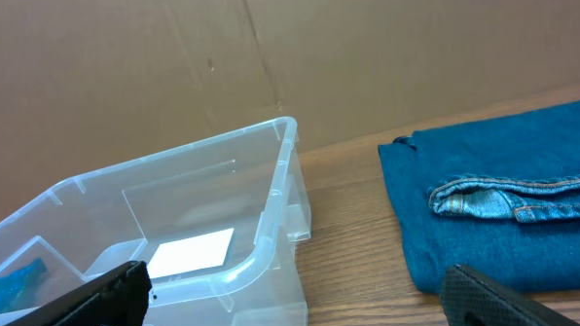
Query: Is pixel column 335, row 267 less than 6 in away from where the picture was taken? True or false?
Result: false
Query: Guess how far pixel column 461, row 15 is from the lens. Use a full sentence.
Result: The distance between the camera and pixel column 461, row 15 comes out to 20.5 in.
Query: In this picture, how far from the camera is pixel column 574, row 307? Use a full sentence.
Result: Looking through the camera, pixel column 574, row 307 is about 9.1 in away.
